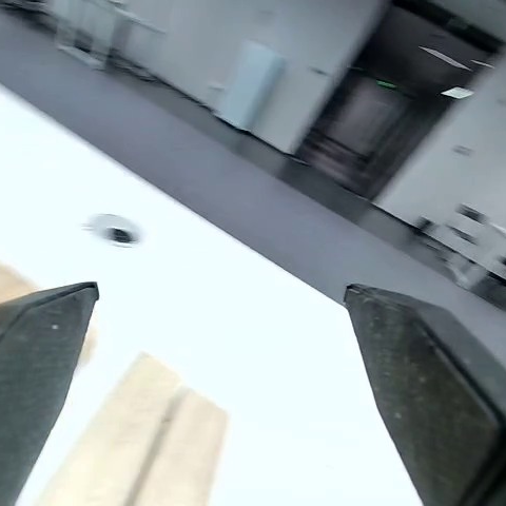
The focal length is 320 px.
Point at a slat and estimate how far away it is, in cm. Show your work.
Location: (99, 473)
Opposite edges: (89, 426), (145, 464)
Size in pixels = √((145 − 89)² + (464 − 426)²) = 68 px
Real size ≈ 3.8 cm
Distance from the camera = focal length × real size / size in pixels = 320 × 3.8 / 68 = 17.9 cm
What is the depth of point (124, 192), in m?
0.456
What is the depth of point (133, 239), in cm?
36.4
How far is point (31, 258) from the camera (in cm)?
27.3
